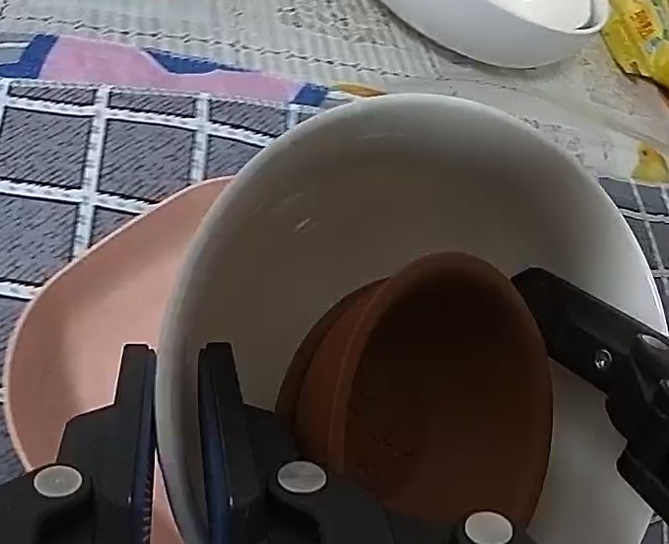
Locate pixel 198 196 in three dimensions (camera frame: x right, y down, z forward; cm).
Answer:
(-4.7, -2.6, 20.5)

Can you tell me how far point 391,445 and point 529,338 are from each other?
40 mm

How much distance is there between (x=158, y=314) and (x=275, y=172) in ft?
0.346

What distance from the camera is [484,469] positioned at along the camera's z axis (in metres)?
0.137

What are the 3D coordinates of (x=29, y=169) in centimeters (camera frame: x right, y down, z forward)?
(-11.5, -3.9, 20.8)

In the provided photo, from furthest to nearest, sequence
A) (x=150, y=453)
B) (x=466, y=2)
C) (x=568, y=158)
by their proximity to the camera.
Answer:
(x=466, y=2)
(x=568, y=158)
(x=150, y=453)

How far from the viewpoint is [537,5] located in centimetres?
39.0

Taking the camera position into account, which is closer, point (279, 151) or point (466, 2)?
point (279, 151)

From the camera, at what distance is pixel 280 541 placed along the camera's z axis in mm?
76

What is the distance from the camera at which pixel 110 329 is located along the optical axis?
0.628 ft

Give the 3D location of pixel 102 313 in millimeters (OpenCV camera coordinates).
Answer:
(-76, 15, 190)

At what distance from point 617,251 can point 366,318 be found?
0.078 metres

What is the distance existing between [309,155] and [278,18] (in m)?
0.225

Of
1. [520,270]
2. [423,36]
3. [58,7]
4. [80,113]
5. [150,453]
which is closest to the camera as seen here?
[150,453]

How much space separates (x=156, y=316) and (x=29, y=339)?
50 millimetres

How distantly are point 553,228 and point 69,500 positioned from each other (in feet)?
0.419

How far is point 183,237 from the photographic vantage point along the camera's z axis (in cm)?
20.7

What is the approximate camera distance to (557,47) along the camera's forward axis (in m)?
0.322

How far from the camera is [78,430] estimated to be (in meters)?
0.089

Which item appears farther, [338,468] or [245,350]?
[245,350]

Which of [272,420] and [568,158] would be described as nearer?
[272,420]

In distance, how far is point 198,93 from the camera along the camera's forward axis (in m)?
0.249

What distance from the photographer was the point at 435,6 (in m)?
0.302
